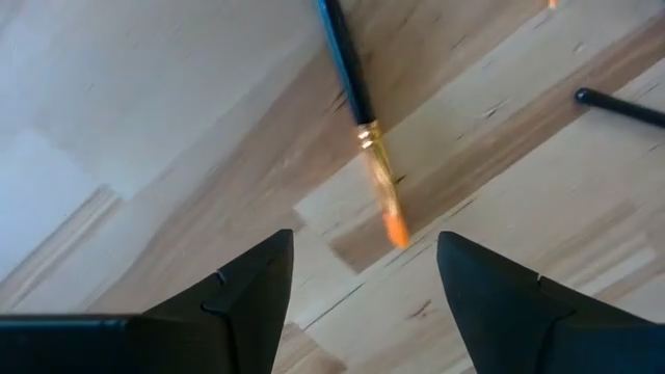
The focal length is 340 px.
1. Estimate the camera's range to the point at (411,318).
The point at (411,318) sits 6 inches from the camera.
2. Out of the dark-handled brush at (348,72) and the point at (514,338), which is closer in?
For the dark-handled brush at (348,72) versus the point at (514,338), closer to the camera is the point at (514,338).
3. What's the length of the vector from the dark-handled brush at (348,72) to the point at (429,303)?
Going straight from the dark-handled brush at (348,72) to the point at (429,303) covers 4 inches.
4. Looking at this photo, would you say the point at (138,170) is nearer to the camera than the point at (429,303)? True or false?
true
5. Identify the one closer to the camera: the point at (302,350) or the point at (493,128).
Out of the point at (302,350) and the point at (493,128), closest to the camera is the point at (493,128).
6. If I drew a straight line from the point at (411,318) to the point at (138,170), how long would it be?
The estimated distance from the point at (138,170) to the point at (411,318) is 5 inches.
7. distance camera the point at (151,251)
The point at (151,251) is at a depth of 6 inches.
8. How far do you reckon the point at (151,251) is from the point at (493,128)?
The distance of the point at (151,251) from the point at (493,128) is about 6 inches.
